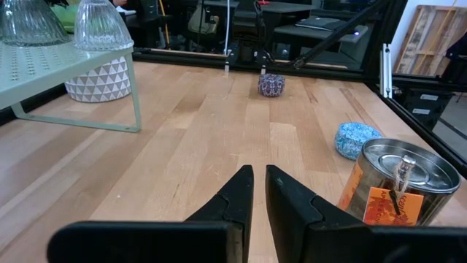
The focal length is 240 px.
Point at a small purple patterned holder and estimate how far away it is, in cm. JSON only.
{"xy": [271, 83], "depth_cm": 52.9}
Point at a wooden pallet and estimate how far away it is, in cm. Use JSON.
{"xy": [422, 39], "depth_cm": 324.8}
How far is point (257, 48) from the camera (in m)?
0.69
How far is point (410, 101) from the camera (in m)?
0.71
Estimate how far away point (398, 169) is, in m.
0.21
